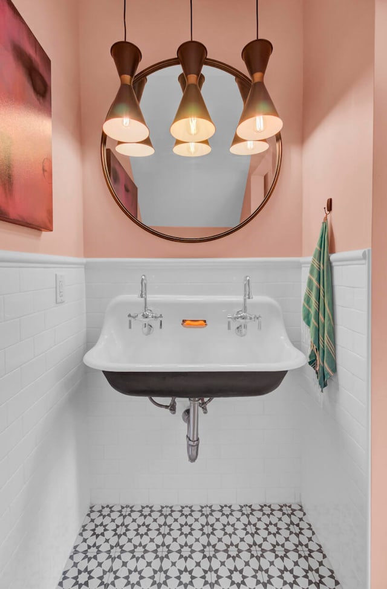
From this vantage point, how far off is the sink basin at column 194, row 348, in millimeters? approximately 1793 mm
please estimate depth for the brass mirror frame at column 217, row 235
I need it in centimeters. approximately 181.2 cm
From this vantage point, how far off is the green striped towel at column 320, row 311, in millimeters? approximately 1519 mm
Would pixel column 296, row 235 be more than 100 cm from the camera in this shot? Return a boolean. true
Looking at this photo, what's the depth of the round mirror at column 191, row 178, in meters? approximately 1.785 m
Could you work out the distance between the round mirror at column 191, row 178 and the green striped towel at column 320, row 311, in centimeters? approximately 82.2 cm
